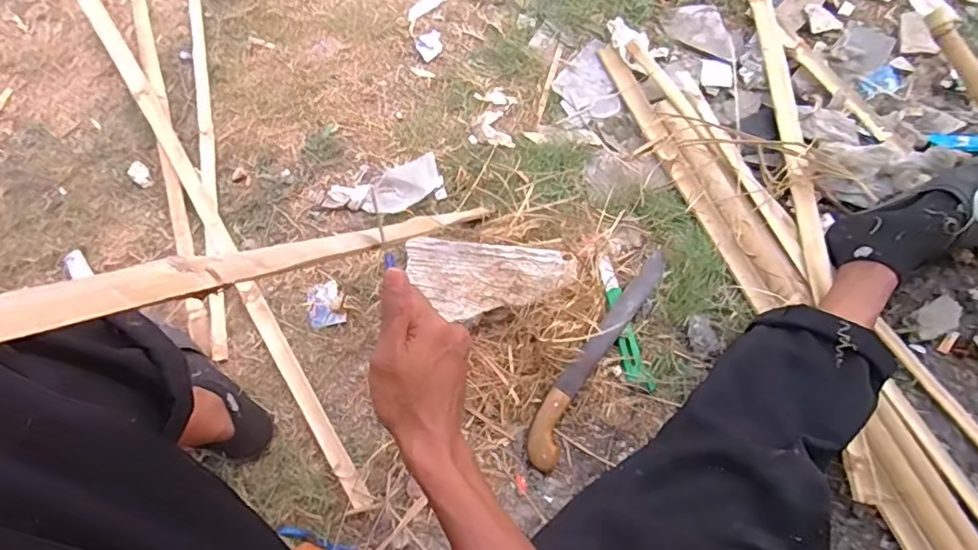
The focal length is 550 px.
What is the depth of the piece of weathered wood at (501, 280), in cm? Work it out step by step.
Opposite edges: (405, 266), (573, 282)
True size ≈ 21.8 cm
Size in pixels = √((573 − 405)² + (282 − 266)²) = 169 px
Distance from the camera = focal length × true size ÷ size in pixels = 550 × 21.8 ÷ 169 = 70.9 cm
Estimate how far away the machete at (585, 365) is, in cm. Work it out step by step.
Opposite edges: (655, 251), (532, 466)
True size ≈ 31.8 cm
Size in pixels = √((655 − 532)² + (466 − 251)²) = 248 px
Distance from the camera = focal length × true size ÷ size in pixels = 550 × 31.8 ÷ 248 = 70.5 cm
